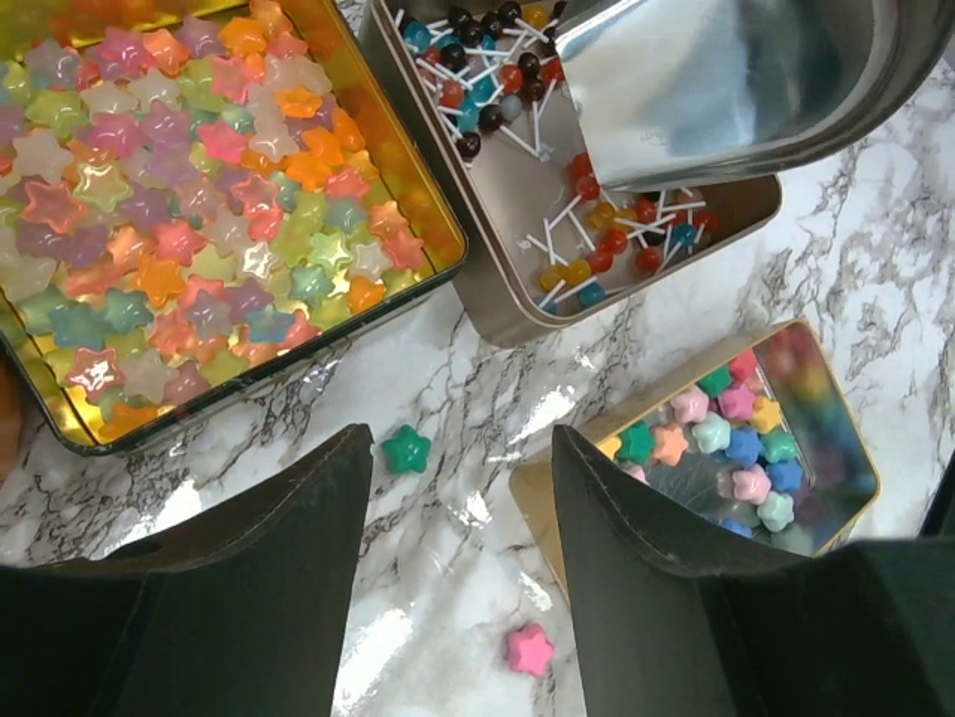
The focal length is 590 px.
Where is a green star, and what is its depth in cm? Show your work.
Position in the image: (406, 448)
Edge pixels: (382, 448), (430, 448)
Size in pixels = 430 - 382 = 48 px
True size ≈ 2.3 cm
Distance from the camera = focal length * true size / size in pixels = 590 * 2.3 / 48 = 28.3 cm
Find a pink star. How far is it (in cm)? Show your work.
Position in the image: (528, 646)
Edge pixels: (518, 630), (541, 675)
Size in pixels = sqrt((541 - 518)^2 + (675 - 630)^2) = 51 px
True size ≈ 2.4 cm
Distance from the camera = focal length * true size / size in pixels = 590 * 2.4 / 51 = 27.8 cm
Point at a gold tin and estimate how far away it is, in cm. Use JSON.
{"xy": [797, 374], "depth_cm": 36.0}
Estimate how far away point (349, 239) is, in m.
0.282
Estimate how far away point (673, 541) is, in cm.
7.6
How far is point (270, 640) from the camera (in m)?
0.081
